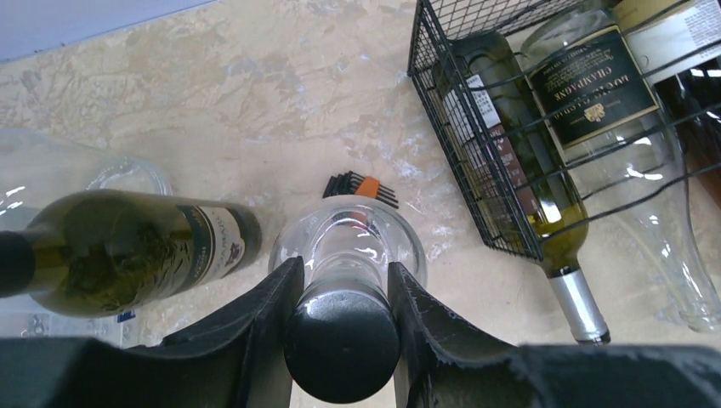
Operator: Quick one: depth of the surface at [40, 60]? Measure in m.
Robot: 0.41
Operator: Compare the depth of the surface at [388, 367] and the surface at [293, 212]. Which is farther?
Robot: surface at [293, 212]
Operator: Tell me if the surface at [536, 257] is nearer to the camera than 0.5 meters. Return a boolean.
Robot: true
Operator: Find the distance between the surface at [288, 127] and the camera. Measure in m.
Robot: 0.39
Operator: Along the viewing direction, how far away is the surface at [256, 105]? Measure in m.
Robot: 0.40
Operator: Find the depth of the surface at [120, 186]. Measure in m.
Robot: 0.40
